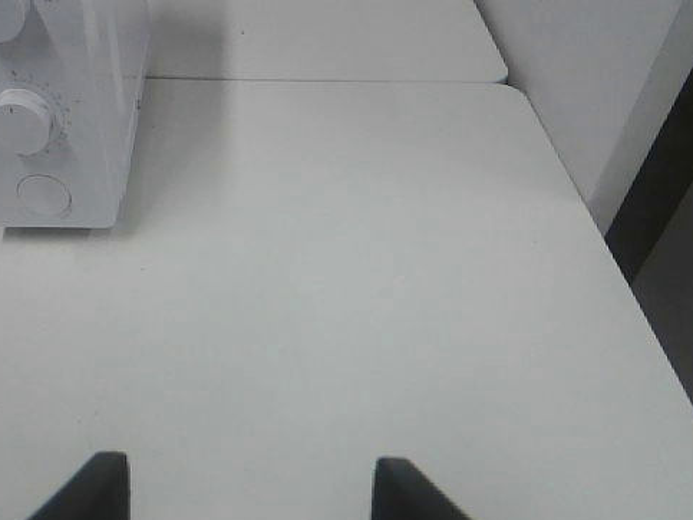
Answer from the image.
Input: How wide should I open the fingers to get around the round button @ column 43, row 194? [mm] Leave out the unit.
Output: 35
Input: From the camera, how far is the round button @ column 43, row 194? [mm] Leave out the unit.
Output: 483
